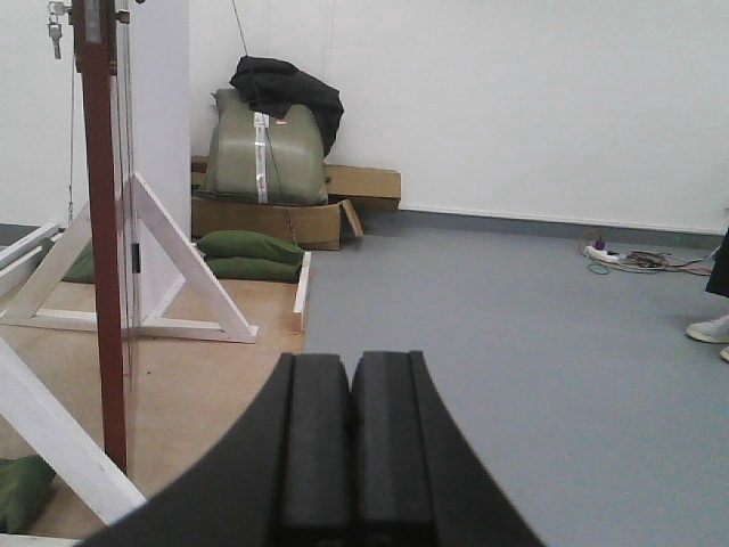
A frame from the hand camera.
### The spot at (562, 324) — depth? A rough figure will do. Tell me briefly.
It's roughly 2.3m from the lens.

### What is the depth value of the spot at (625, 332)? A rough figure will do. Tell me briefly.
Looks like 2.3m.

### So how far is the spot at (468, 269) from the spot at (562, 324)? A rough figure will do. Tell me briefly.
The distance is about 0.6m.

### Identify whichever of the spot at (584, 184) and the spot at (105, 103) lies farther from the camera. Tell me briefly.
It's the spot at (584, 184).

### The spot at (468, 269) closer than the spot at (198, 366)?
nope

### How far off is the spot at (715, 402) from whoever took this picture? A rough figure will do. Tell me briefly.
I'd say 1.9m.

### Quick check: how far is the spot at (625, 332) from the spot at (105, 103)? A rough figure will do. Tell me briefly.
Around 2.2m, point to point.

